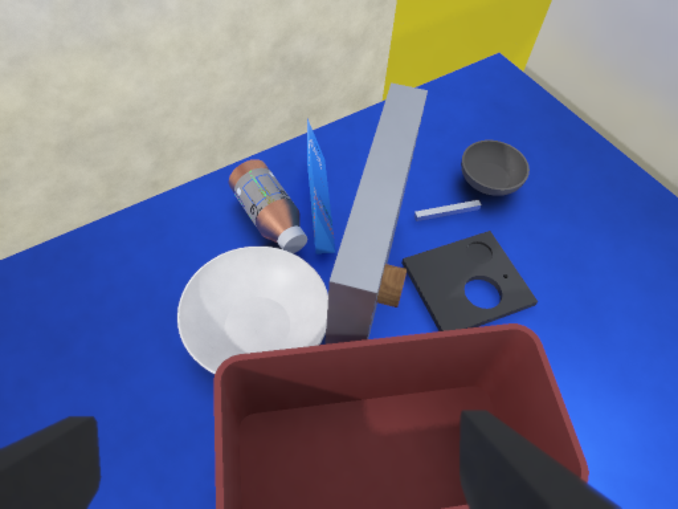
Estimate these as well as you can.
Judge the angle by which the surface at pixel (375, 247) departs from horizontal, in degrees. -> 0
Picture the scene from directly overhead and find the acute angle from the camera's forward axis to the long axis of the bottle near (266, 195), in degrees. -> 36
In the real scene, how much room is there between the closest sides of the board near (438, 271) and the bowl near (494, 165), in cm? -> 4.9
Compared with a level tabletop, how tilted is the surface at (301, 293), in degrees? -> 37
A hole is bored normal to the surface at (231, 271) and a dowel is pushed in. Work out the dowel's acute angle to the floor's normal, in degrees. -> 45
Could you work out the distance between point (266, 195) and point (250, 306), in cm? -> 12.2
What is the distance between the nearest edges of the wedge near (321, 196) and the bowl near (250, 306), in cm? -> 3.6
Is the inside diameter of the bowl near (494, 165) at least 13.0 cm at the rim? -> No
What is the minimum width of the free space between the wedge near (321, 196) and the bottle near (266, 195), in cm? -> 0.9
